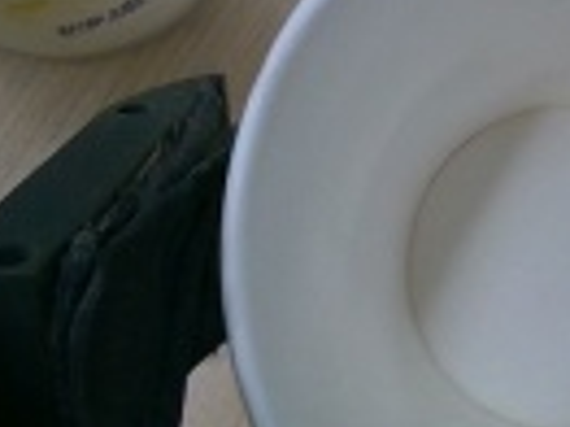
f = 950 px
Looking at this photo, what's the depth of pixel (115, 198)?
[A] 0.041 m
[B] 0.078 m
B
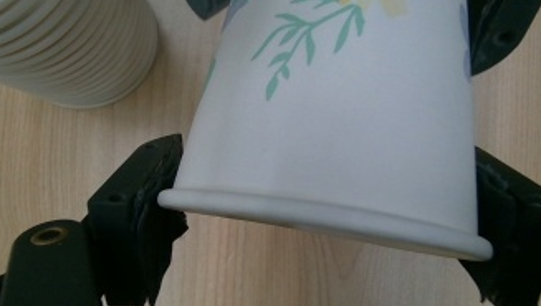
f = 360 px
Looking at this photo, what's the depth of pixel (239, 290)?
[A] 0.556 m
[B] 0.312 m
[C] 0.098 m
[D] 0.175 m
D
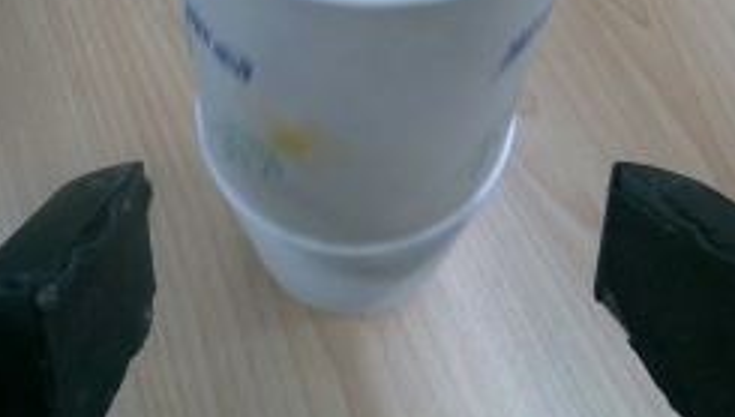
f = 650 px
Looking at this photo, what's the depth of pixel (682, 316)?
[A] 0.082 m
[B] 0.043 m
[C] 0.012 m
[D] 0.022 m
A
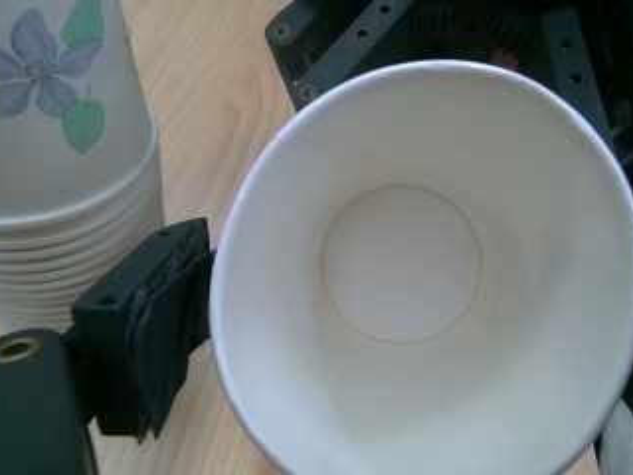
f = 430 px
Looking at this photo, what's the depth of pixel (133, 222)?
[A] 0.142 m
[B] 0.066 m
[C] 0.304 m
A
